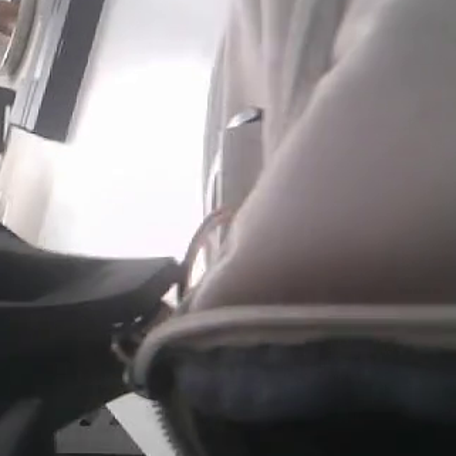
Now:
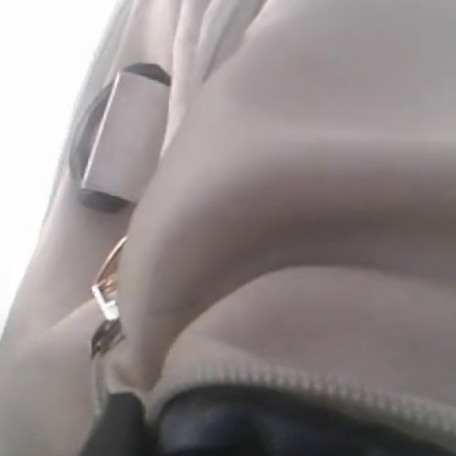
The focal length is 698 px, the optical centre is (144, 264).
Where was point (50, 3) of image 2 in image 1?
[159, 74]
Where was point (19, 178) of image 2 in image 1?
[181, 249]
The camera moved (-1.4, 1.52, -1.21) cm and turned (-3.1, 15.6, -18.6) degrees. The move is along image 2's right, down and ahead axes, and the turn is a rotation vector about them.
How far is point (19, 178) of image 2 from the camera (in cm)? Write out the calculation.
Match in image 1: (181, 249)
Lens distortion: small
With the camera's turn undone = (181, 249) rotated by (3.1, -15.6, 18.6) degrees = (1, 192)
Shift in x = 1 - 19 = -18 px
Pixels from centre = 1 - 144 = -143 px
Depth = (focal length × move right - pixels from centre × move ahead) / shift = (698 × (-1.4) - (-143) × (-1.21)) / (-18) = (-977.2 - 173.03) / (-18) = -1150.23 / (-18) = 63.9 cm
